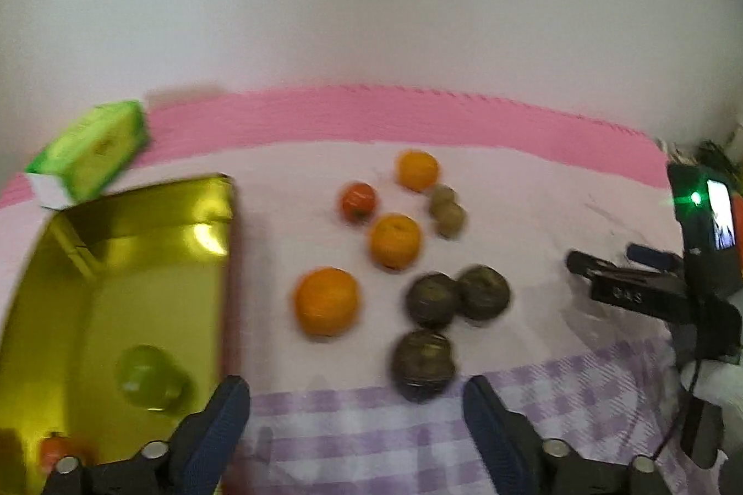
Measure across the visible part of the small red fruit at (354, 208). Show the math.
Real size: about 3.2 cm
Endpoints: (348, 223), (366, 184)
Apparent size = sqrt((366 - 348)^2 + (223 - 184)^2) = 43 px
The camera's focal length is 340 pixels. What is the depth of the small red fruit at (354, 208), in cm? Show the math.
Distance from the camera = focal length * real size / apparent size = 340 * 3.2 / 43 = 25.3 cm
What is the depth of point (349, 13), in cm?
31.6
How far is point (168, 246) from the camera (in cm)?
23.3
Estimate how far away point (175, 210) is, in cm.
22.8
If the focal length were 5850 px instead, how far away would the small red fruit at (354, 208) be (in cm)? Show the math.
Distance from the camera = focal length * real size / apparent size = 5850 * 3.2 / 43 = 435.3 cm
